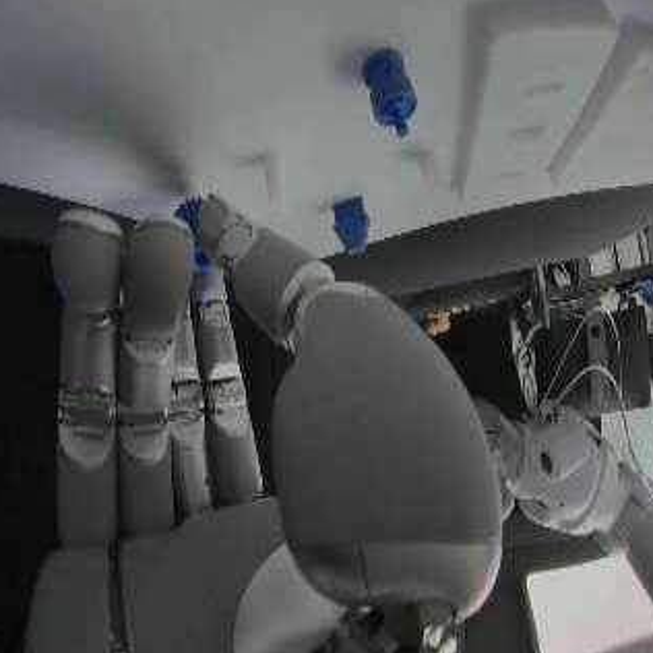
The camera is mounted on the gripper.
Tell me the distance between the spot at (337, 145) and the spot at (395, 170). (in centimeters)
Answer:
~4.0 centimeters
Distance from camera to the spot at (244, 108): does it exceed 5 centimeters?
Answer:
yes
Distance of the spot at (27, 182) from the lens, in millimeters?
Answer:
~60 millimeters
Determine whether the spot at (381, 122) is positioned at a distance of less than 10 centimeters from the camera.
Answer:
yes
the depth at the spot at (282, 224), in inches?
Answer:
~6.8 inches
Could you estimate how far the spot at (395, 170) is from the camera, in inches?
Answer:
~5.4 inches
